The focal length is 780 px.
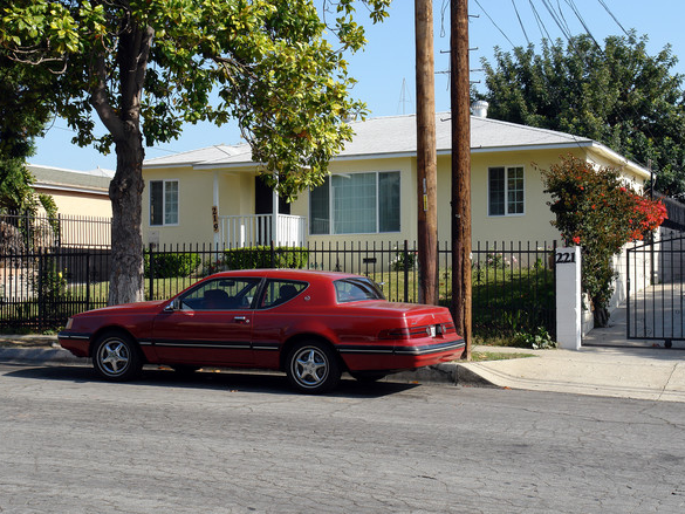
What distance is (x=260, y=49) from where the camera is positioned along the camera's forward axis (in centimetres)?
1255

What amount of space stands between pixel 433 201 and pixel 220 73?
188 inches

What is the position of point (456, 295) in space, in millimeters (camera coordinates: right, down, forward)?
(1741, 592, 11994)

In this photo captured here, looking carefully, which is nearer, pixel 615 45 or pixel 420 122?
pixel 420 122

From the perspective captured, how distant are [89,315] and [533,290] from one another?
9.31 meters

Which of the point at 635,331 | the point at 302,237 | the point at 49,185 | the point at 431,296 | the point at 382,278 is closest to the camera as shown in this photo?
the point at 431,296

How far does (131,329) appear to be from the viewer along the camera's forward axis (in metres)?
10.6

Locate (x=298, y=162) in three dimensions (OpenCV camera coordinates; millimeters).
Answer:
(-812, -1731, 14304)

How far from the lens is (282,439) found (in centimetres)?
719

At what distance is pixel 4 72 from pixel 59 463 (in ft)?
37.5

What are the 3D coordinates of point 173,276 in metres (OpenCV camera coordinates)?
(-5.11, 0.60, 23.78)

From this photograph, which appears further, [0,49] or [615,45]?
[615,45]

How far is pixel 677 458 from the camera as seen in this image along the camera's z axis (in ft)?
21.7

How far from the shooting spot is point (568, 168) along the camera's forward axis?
48.9ft

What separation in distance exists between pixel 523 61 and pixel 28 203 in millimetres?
22653

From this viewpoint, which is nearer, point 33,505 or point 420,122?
point 33,505

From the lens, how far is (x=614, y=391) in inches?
405

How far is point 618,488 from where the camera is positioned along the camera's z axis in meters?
5.68

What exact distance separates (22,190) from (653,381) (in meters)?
22.3

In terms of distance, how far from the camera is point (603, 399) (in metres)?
9.75

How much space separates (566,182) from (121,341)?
27.2 ft

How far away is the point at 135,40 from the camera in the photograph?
13.7 m

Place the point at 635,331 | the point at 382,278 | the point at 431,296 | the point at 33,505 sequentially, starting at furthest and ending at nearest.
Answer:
1. the point at 382,278
2. the point at 635,331
3. the point at 431,296
4. the point at 33,505
